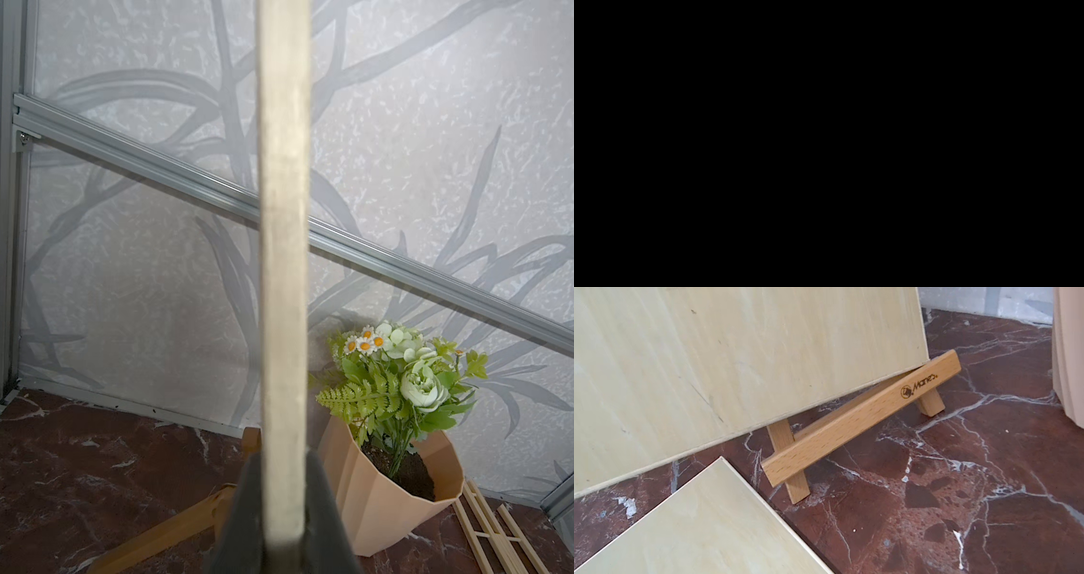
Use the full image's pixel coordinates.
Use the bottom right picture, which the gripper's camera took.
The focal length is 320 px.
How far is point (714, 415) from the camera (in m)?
0.223
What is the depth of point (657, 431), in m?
0.210
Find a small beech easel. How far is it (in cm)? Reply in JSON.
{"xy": [861, 419], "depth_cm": 26.9}
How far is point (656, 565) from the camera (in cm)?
28.5
